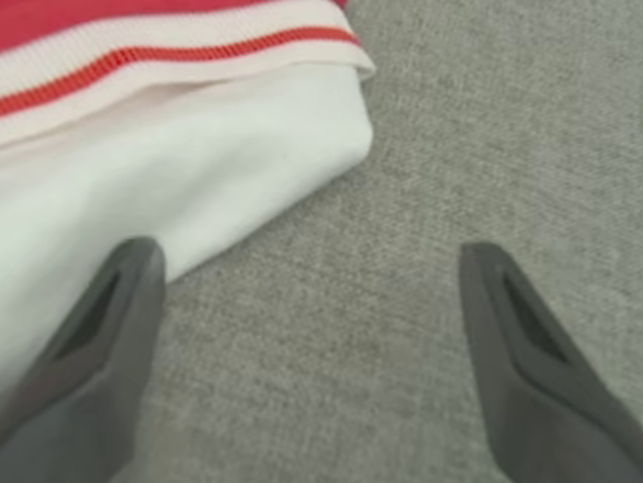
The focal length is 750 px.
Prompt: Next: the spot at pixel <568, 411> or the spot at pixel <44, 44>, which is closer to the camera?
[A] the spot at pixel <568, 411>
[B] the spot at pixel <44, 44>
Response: A

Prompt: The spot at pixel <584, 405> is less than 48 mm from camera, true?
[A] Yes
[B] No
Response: B

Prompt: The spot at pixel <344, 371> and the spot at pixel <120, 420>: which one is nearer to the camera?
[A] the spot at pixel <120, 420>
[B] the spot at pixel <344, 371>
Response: A

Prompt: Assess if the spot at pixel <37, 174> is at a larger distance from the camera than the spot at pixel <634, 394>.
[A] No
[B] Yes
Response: A

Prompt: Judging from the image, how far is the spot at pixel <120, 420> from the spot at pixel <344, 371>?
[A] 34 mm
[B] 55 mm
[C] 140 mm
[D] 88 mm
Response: A

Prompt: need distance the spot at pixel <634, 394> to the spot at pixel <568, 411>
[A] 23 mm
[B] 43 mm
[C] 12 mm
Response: B

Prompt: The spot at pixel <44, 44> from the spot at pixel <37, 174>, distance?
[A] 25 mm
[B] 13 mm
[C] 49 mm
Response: A

